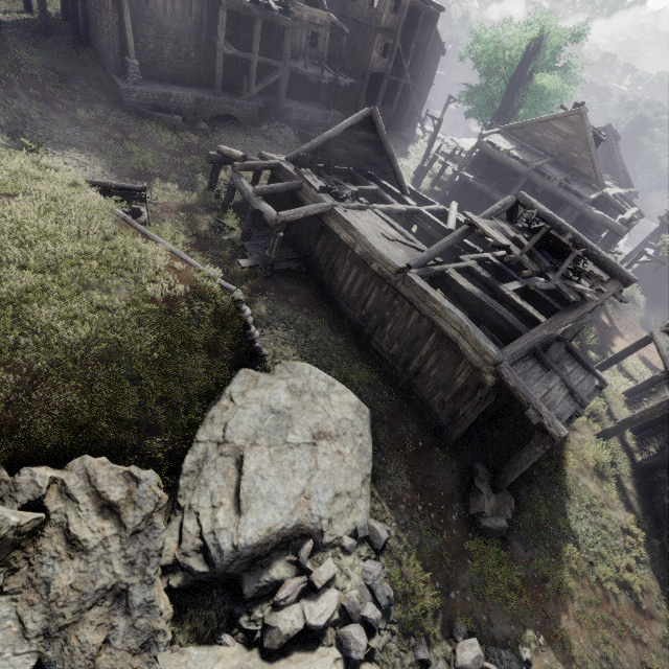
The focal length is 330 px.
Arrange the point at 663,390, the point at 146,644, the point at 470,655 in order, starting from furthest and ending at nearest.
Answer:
the point at 663,390 > the point at 470,655 > the point at 146,644

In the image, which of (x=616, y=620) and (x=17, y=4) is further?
(x=17, y=4)

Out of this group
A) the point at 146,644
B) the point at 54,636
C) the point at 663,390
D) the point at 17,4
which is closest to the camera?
the point at 54,636

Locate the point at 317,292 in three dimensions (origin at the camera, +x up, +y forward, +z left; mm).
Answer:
(1936, 15297, 789)

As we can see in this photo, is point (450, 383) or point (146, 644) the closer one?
point (146, 644)

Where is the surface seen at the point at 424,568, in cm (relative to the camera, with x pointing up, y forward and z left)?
(-624, 893, -241)

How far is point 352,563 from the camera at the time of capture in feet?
26.4

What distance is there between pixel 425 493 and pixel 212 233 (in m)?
13.7

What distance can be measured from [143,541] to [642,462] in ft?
61.1

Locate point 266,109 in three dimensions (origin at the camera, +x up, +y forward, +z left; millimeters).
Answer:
(16752, 24875, 5092)

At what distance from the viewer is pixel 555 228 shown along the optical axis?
12094 millimetres

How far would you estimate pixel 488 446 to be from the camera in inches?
492

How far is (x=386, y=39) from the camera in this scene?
2773 centimetres

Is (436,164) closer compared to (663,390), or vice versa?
(663,390)

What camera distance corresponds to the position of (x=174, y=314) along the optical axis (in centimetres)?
824

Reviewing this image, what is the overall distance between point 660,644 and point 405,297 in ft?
41.0

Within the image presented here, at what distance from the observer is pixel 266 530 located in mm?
7234

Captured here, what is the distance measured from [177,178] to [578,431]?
75.3 ft

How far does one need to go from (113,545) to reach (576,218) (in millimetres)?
29980

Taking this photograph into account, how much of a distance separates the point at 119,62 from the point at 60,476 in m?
23.9

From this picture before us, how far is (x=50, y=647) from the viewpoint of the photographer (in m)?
5.02

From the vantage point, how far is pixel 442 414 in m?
11.7

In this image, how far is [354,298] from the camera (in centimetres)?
1405
